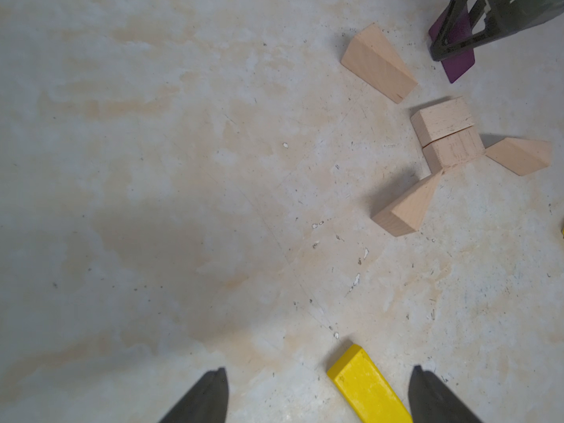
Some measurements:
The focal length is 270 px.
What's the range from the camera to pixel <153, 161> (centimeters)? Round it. 18 cm
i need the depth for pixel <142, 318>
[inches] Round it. 7 in
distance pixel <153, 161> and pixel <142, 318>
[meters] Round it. 0.09 m
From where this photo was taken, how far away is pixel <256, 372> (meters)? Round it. 0.17 m
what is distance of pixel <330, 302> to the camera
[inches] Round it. 8 in
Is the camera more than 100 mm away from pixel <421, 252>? yes
